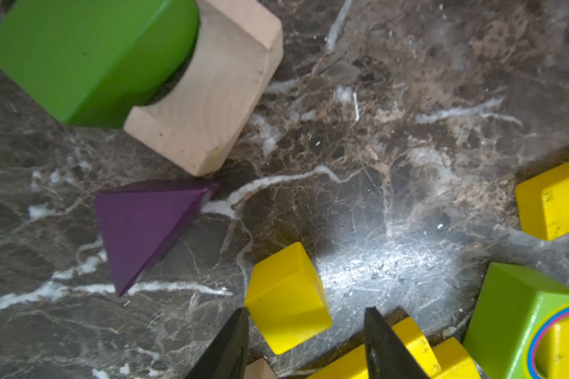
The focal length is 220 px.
If I put my fingers on the left side of the cube seen at column 288, row 298, from the camera's view, are they between the cube seen at column 288, row 298 and the purple wedge seen at column 144, row 227?
=> yes
If this photo were printed and then turned round through a full circle, which side would the purple wedge seen at column 144, row 227 be on, right or left?
=> left
After a quarter turn clockwise of the image, which of the purple wedge seen at column 144, row 227 or the cube seen at column 288, row 298 lies closer to the right edge?
=> the purple wedge
